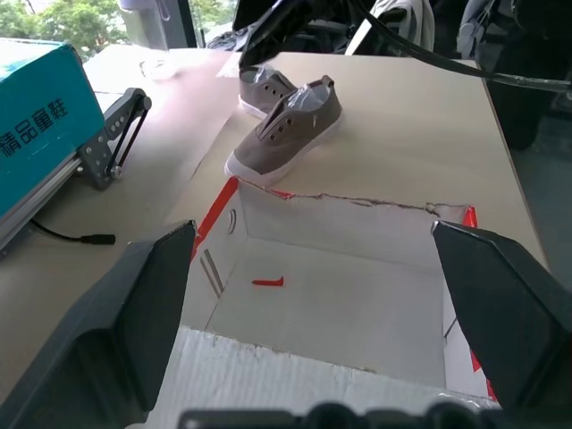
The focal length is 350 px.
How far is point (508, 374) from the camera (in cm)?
7.0
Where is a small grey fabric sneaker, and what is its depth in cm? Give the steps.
Position in the image: (305, 118)
Edge pixels: (268, 114), (303, 155)
Apparent size = √((303 − 268)² + (155 − 114)²) = 54 px
True size ≈ 6.4 cm
Distance = focal length × true size / apparent size = 350 × 6.4 / 54 = 41.5 cm
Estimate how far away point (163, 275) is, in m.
0.078
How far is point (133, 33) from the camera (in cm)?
60.6
